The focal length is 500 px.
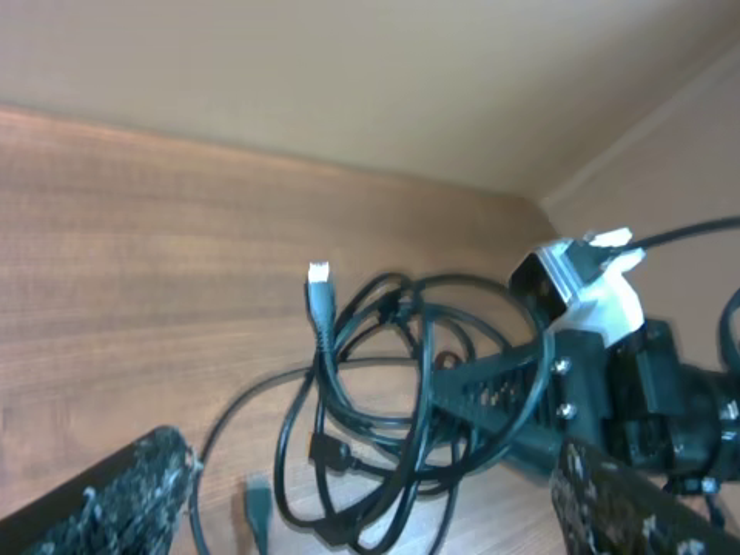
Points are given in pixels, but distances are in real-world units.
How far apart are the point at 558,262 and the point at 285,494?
282 mm

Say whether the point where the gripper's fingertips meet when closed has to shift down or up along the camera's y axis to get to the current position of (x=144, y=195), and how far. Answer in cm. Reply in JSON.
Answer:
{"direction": "up", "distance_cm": 11.4}

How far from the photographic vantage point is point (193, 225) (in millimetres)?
501

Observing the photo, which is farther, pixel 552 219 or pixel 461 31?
pixel 552 219

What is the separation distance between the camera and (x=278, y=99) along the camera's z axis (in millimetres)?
572

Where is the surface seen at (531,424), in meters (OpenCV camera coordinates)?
(0.072, 0.066, 0.221)

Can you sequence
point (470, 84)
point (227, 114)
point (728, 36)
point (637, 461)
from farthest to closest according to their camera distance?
point (728, 36), point (470, 84), point (227, 114), point (637, 461)

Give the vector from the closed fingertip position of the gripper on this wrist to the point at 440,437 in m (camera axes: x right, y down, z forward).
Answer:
(0.032, 0.040, 0.136)

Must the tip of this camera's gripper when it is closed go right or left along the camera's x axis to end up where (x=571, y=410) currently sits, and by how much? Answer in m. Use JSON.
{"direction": "right", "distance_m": 0.090}

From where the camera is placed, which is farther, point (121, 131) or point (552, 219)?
point (552, 219)

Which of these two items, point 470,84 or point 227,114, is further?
point 470,84

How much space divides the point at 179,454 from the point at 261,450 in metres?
0.34

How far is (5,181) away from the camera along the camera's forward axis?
1.362 ft

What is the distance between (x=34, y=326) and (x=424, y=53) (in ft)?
1.61

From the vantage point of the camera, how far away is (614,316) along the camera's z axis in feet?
0.81

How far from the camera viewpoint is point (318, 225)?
612 millimetres

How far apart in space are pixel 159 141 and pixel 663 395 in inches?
20.45

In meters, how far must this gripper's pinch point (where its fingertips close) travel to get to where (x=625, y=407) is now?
0.17

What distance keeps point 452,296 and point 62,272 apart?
46.3 cm

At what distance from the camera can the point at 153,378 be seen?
0.40 metres

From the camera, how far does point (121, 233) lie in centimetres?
45.0

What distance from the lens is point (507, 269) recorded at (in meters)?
0.83

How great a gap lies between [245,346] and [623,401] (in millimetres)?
331

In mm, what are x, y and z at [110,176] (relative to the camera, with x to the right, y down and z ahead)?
(-247, -96, 477)

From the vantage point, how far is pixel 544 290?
27.8 cm

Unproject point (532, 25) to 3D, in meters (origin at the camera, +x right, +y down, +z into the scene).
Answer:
(0.204, -0.316, 0.620)

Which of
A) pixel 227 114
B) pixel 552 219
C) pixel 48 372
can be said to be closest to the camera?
pixel 48 372
